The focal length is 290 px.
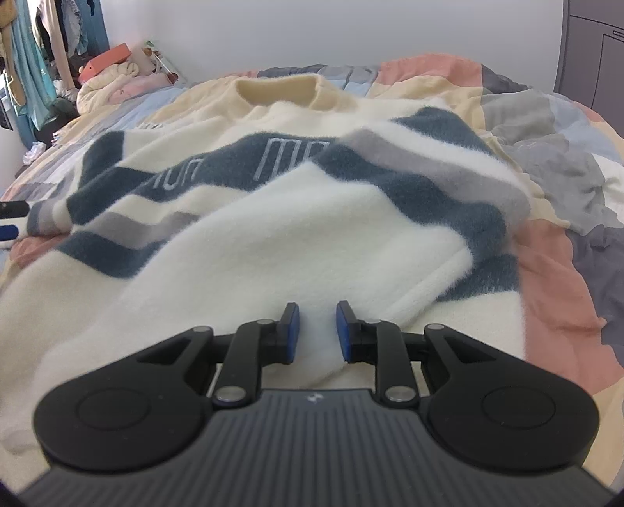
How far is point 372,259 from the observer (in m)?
0.165

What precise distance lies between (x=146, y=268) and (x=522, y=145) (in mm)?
444

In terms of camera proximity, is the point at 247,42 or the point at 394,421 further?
the point at 247,42

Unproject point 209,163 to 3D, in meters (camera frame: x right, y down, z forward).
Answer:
(-0.100, -0.071, 0.252)

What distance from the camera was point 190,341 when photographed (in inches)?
3.12

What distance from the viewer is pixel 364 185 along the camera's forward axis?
0.661ft

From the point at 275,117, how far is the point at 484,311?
323 millimetres

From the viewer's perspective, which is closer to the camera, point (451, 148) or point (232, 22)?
point (451, 148)

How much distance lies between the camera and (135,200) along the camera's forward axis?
0.797 feet

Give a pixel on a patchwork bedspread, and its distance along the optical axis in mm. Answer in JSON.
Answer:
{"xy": [546, 254], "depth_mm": 177}

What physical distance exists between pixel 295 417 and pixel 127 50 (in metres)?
2.353

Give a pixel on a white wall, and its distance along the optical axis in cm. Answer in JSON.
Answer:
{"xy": [312, 35], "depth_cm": 129.8}

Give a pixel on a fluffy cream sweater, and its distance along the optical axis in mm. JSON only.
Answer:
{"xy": [272, 242], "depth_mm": 174}

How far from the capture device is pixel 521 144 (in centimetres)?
31.4

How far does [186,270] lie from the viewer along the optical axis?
0.169m

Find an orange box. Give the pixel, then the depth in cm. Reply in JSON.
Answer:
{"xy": [107, 61], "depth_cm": 128.4}

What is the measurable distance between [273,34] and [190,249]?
1.653 meters

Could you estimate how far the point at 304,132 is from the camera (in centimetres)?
32.8

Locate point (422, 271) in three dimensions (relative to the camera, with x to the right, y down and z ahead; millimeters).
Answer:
(60, 18, 153)

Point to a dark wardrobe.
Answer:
(592, 46)

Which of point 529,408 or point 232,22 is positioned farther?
point 232,22

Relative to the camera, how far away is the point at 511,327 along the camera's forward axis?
0.130 m
